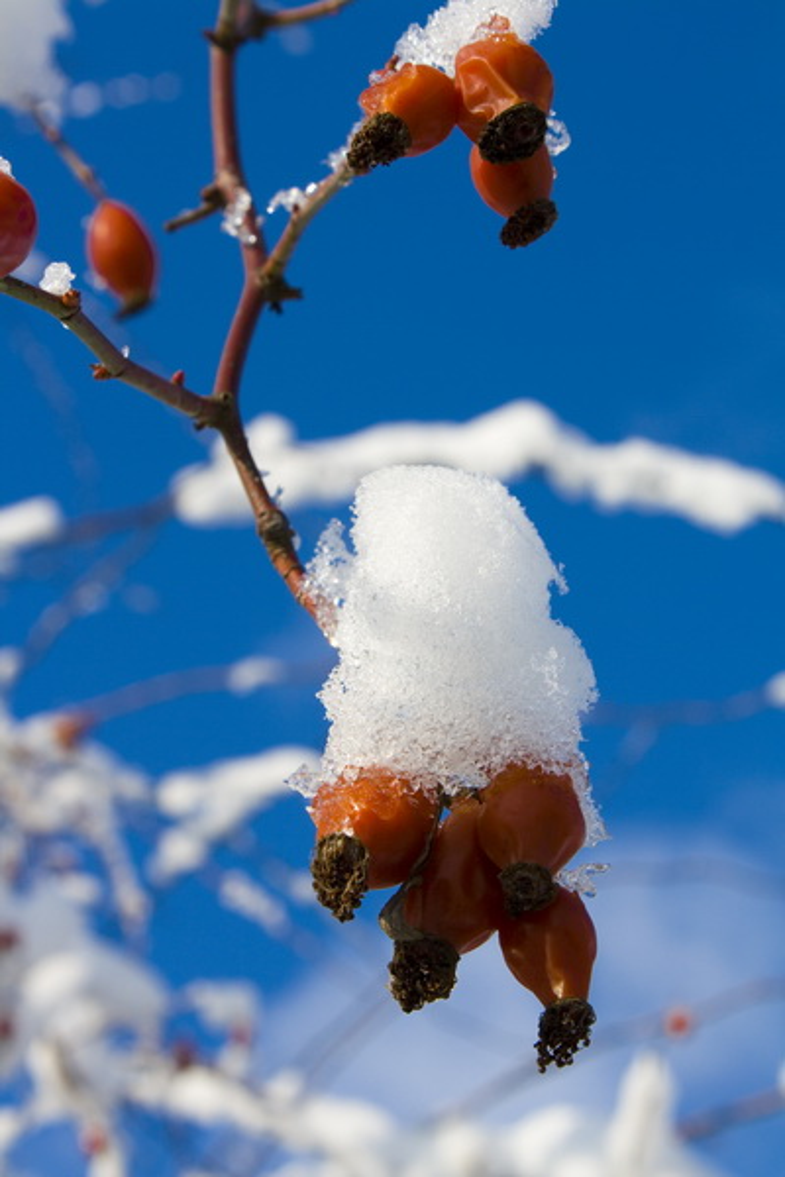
How distant is the dark calyx tip at pixel (340, 873) from the cluster of rose hips at pixel (468, 883) (millimetres)? Answer in JSON.
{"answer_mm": 15}
From this vantage point, how far off is the orange rose hip at pixel (367, 834) (millimetres)? Answer in JSON.
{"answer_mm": 199}
How far into the scene is the dark calyx tip at pixel (340, 873), counting from the camera (millimetres)? Answer in JSON.
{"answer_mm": 200}
Distance from camera to the cluster of rose hips at pixel (468, 883): does it exceed 480mm? Answer in JSON.
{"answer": false}
